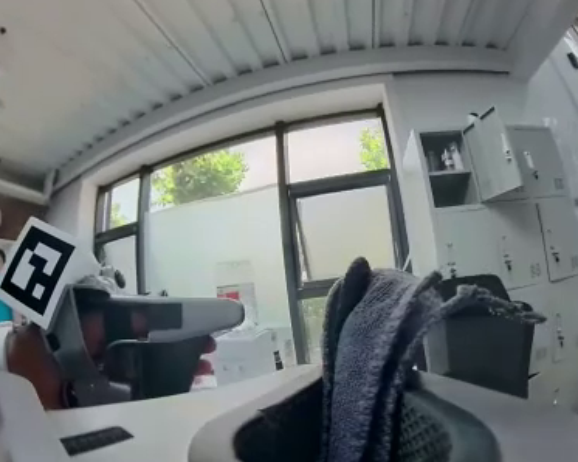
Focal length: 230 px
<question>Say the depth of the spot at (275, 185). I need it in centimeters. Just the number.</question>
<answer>213.5</answer>
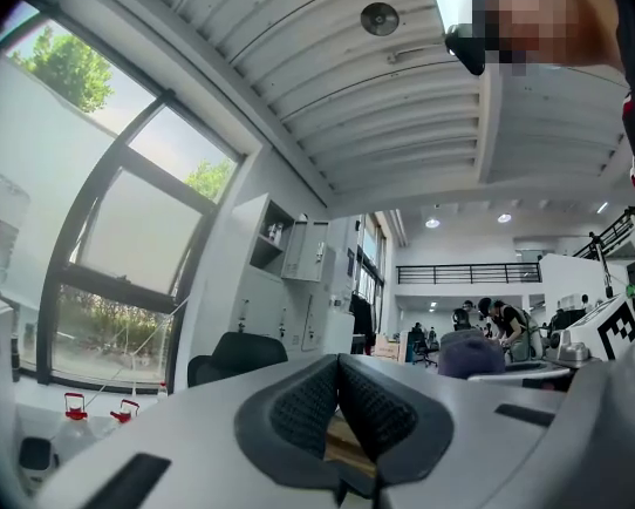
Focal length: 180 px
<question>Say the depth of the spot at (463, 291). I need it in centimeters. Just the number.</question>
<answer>492.0</answer>
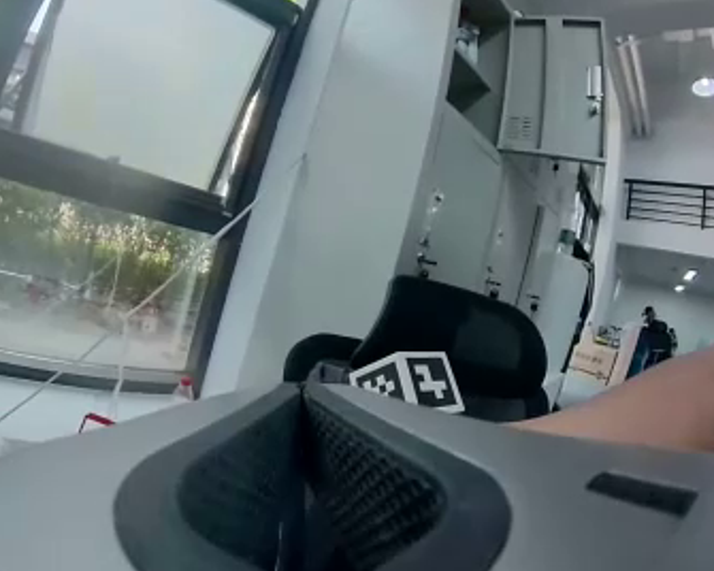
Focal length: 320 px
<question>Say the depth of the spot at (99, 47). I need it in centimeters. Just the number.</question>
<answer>65.9</answer>
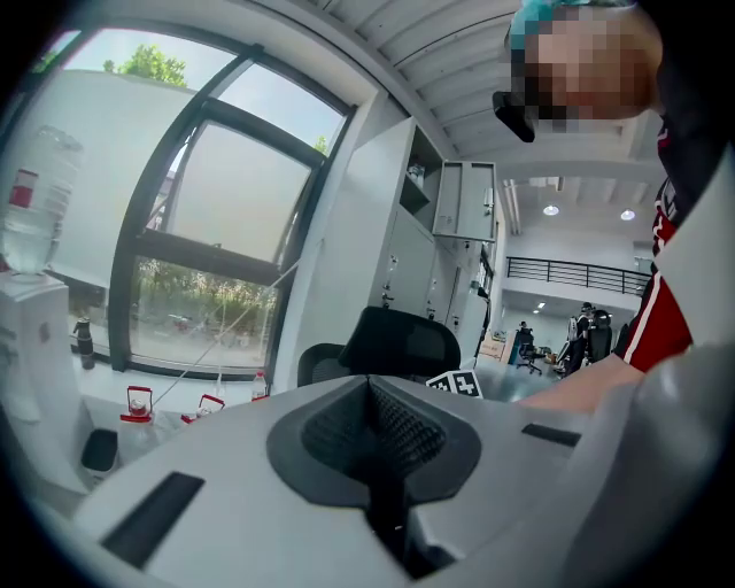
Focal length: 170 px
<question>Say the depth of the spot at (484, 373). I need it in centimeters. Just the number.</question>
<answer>277.7</answer>
